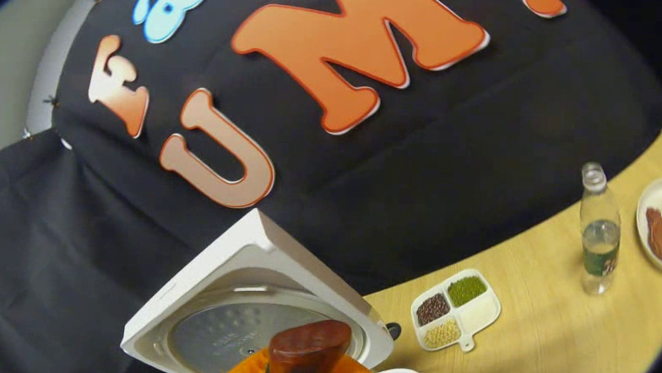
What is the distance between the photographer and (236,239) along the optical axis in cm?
14.6

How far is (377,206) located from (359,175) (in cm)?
8.2

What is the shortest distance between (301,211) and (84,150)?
0.580 m

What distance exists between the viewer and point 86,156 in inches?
18.21

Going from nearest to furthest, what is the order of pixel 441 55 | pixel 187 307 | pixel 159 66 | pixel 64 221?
pixel 187 307
pixel 441 55
pixel 159 66
pixel 64 221

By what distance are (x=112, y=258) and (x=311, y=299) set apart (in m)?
0.732

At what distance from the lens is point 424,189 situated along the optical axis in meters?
0.481

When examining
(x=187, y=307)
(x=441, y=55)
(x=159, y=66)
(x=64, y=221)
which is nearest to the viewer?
(x=187, y=307)

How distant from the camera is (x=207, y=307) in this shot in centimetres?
16.0

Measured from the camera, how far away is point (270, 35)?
1.238 feet

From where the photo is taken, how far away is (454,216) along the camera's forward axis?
491 millimetres

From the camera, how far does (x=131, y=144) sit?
18.67 inches

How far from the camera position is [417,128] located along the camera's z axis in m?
0.427

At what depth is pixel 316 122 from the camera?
46.2 centimetres

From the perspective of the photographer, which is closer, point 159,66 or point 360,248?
point 159,66

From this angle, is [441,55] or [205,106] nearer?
[441,55]

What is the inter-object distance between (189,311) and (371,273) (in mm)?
527

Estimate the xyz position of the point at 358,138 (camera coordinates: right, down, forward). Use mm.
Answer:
(49, -96, 463)

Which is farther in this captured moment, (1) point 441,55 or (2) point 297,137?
(2) point 297,137

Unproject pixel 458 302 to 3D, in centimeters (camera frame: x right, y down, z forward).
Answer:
(23.7, 22.1, 40.3)

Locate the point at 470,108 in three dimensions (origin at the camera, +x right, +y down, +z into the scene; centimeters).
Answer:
(23.2, -15.1, 38.5)

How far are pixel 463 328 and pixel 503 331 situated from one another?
0.075 metres

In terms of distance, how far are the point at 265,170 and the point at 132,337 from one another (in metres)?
0.417
